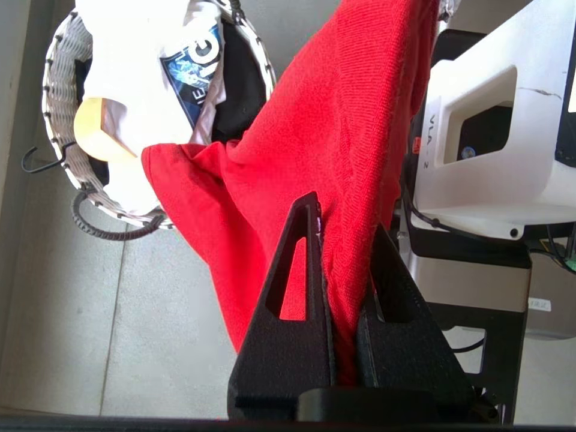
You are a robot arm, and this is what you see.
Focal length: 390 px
Pixel (26,318) farther than pixel (227,72) by? Answer in a sentence.
Answer: Depth-wise, pixel (26,318) exceeds pixel (227,72) by 32.5 cm.
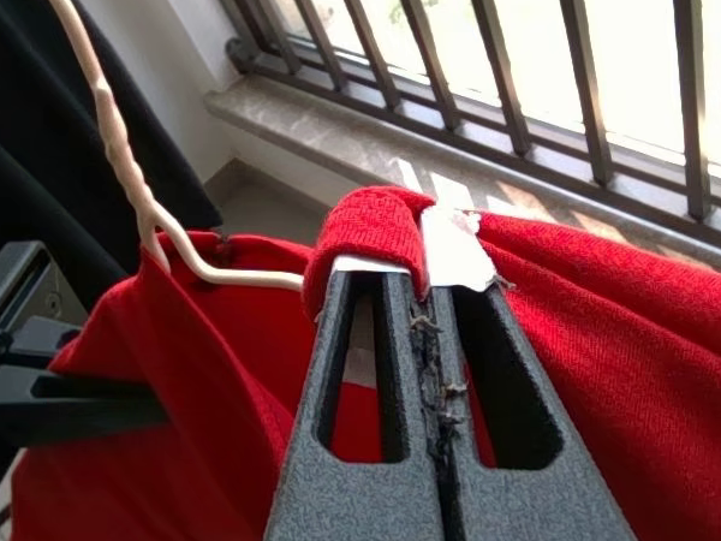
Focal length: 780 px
Pixel (428,96) farther than pixel (9,400) by? Answer in a sentence.
Answer: Depth-wise, pixel (428,96) exceeds pixel (9,400) by 91.5 cm.
